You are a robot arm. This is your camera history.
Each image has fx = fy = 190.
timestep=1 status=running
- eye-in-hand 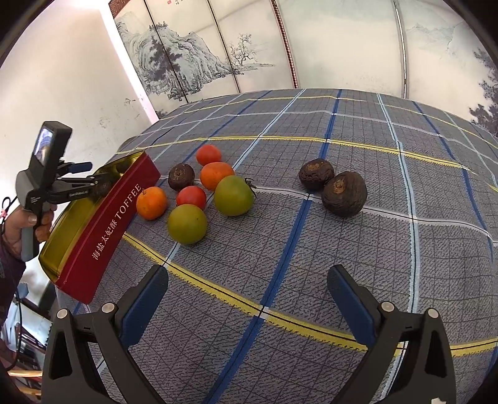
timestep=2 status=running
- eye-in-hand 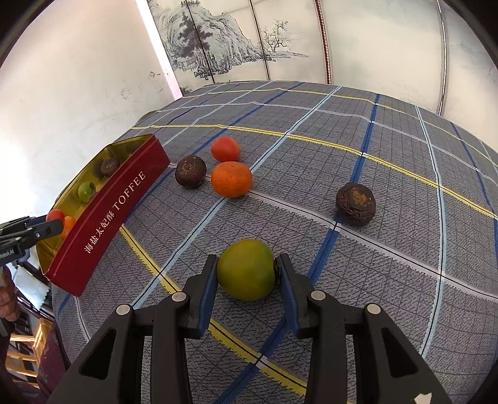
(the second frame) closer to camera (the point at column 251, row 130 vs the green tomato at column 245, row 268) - The green tomato at column 245, row 268
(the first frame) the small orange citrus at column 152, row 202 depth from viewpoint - 19.8 centimeters
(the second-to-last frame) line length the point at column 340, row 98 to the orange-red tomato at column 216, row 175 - 35.6 centimeters
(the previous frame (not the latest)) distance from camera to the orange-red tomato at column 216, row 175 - 19.4 centimeters
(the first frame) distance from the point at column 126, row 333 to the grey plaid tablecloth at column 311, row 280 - 11.4 centimeters
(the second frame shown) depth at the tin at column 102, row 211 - 17.0 centimeters
